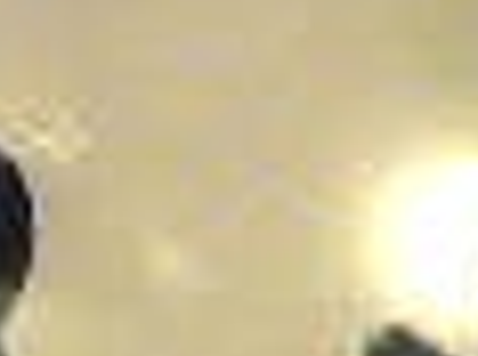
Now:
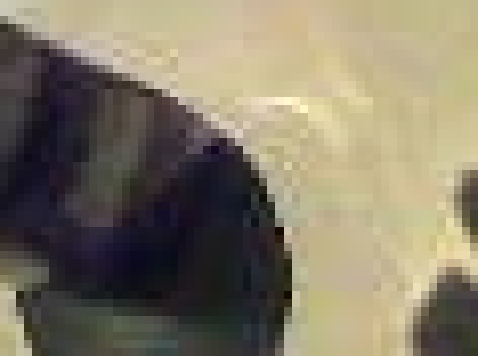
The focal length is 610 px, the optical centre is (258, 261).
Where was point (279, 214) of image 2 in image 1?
[34, 208]
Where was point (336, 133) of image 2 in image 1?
[66, 161]
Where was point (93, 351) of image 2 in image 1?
out of view
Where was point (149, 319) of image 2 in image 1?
out of view
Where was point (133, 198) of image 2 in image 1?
out of view
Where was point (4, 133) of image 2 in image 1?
out of view
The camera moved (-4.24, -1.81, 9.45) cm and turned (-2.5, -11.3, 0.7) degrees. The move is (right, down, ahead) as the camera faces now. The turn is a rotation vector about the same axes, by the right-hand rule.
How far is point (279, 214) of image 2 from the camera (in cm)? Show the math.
Same point in image 1: (34, 208)
Lens distortion: too large to triangulate
Estimated depth ≈ 12.8 cm
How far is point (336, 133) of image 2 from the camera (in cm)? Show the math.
Same point in image 1: (66, 161)
Lens distortion: too large to triangulate
Estimated depth ≈ 12.3 cm
